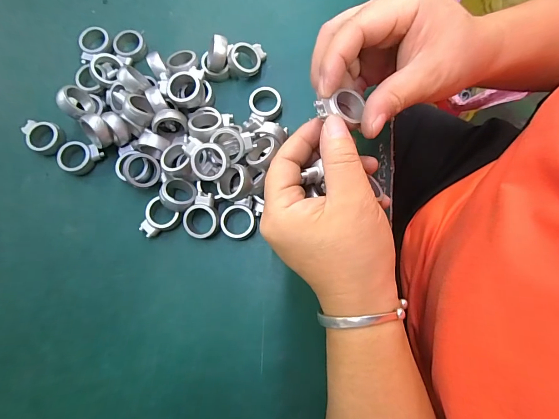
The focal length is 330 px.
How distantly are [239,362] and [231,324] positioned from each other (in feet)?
0.09

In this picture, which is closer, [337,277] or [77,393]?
[337,277]

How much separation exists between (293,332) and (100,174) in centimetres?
19.3

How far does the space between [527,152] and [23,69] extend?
395 mm

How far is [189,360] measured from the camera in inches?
9.27

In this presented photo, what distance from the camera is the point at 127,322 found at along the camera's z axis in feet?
0.79

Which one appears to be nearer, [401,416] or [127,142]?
[401,416]

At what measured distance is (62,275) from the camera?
0.25m

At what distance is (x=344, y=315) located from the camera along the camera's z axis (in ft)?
0.58

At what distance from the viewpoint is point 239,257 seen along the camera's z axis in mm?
251

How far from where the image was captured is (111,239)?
25.5 cm

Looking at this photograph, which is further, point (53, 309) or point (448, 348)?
point (53, 309)

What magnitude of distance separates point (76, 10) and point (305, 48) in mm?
209

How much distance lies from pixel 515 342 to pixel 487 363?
0.01 m

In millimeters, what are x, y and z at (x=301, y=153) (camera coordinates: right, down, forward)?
(13, -33, 196)

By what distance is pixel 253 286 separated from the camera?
0.809 feet

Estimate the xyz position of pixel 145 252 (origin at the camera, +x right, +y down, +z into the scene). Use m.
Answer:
(-0.102, 0.033, 0.251)

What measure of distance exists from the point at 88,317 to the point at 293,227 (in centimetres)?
17.6

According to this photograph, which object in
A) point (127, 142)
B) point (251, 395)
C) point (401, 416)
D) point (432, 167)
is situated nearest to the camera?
point (401, 416)

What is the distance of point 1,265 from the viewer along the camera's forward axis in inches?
9.91

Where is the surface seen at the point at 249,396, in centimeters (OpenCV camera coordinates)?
(-2.0, 12.9, 22.9)

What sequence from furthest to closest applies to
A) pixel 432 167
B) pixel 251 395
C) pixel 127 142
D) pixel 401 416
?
pixel 432 167 → pixel 127 142 → pixel 251 395 → pixel 401 416

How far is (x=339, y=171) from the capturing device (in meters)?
0.18
